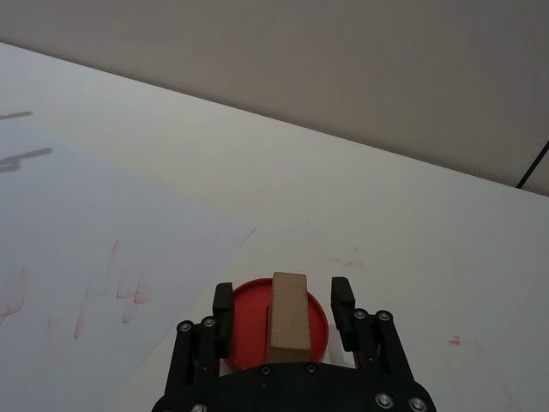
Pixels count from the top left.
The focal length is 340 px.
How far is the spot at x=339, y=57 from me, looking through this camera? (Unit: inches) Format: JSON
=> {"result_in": 13.9}
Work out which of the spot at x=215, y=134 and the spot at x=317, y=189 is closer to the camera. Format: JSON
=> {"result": "spot at x=317, y=189"}
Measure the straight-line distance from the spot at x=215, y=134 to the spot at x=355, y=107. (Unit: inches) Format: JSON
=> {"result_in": 6.2}
